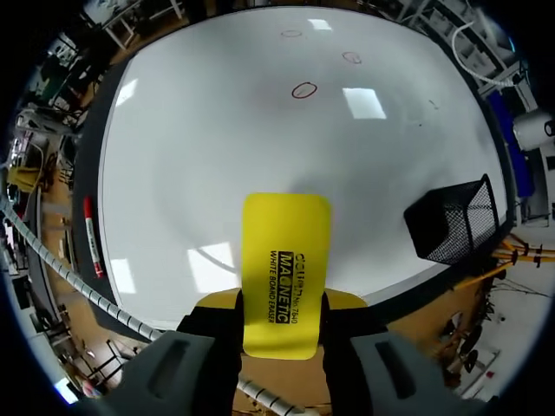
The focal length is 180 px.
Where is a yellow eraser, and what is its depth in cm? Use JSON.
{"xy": [286, 225], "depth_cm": 9.5}
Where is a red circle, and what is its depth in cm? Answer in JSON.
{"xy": [305, 94], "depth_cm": 19.3}
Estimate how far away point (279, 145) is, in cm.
19.0
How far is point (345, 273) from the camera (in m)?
0.185
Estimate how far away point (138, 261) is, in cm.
18.4
